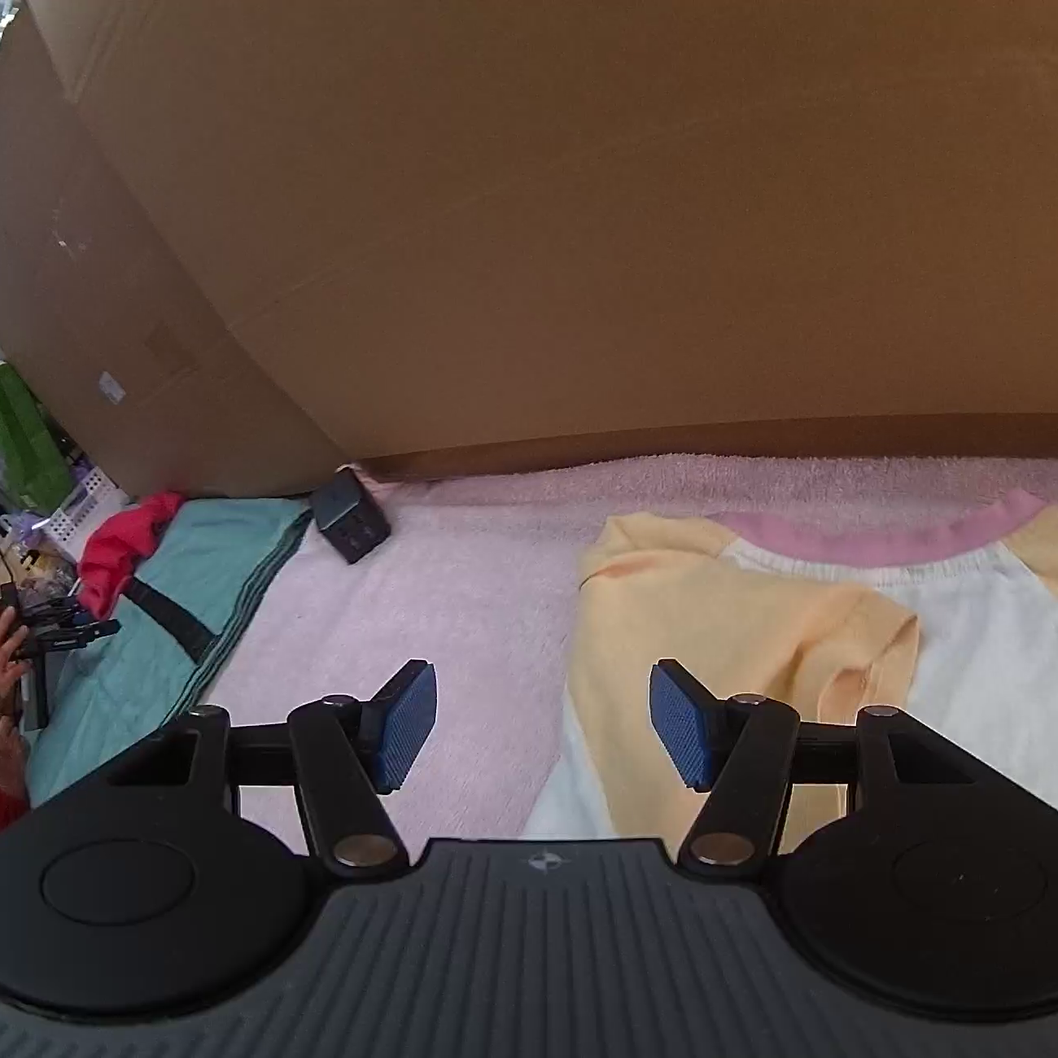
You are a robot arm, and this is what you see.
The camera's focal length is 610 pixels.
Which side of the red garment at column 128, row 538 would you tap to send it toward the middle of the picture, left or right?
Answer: Left.
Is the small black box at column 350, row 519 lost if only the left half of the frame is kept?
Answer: No.
